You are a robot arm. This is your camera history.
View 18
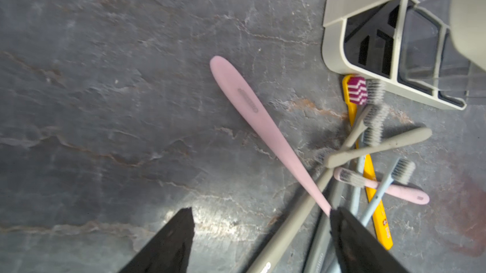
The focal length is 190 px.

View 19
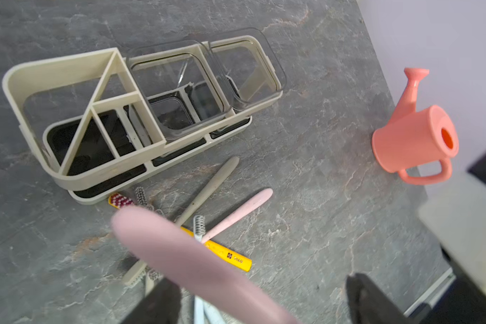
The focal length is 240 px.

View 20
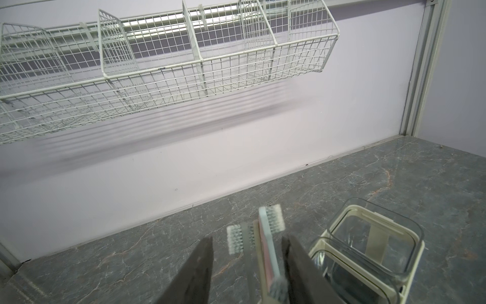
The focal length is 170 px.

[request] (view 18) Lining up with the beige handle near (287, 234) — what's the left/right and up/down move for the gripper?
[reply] The offset is 2.1 cm to the right and 5.4 cm down.
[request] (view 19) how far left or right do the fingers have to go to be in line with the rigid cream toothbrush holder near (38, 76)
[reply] For the rigid cream toothbrush holder near (38, 76): 15.3 cm to the left.
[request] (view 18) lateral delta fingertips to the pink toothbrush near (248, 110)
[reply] It's 0.6 cm to the left.
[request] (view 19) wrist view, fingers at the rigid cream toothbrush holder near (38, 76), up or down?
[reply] Looks like up.
